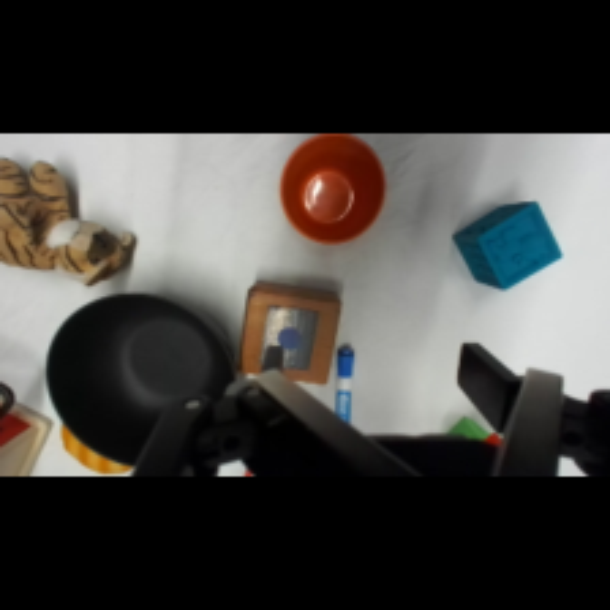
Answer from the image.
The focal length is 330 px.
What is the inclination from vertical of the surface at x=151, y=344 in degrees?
89 deg

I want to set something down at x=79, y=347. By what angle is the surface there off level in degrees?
68 deg

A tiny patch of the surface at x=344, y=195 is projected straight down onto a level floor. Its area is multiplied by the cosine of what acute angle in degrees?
4 deg

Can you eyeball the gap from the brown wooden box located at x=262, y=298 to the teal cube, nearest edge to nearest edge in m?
0.124 metres

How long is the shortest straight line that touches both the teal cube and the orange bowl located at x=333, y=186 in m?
0.090 metres

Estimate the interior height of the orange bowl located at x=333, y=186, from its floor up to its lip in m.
0.075 metres

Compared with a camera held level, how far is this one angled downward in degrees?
78 deg

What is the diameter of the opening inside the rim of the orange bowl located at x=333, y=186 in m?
0.075 metres

